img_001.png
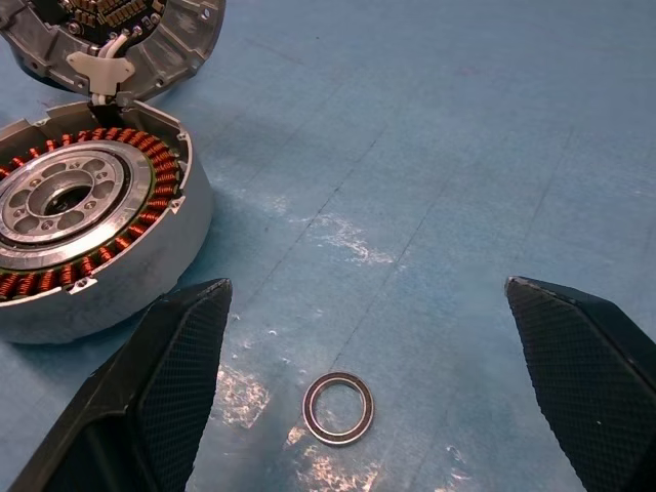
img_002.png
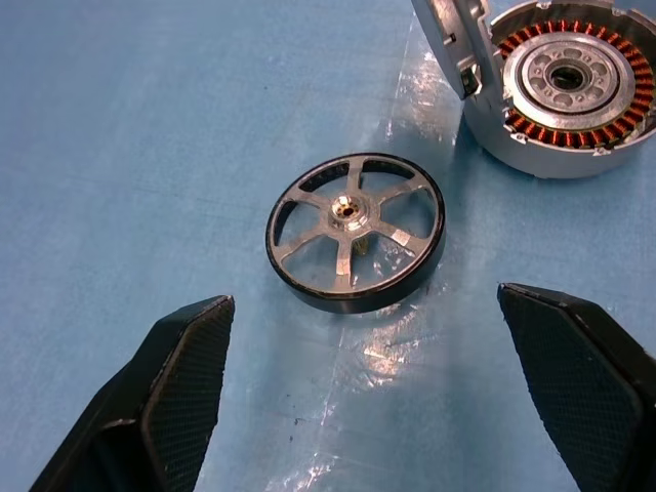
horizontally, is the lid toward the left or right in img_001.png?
left
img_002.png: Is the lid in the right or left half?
right
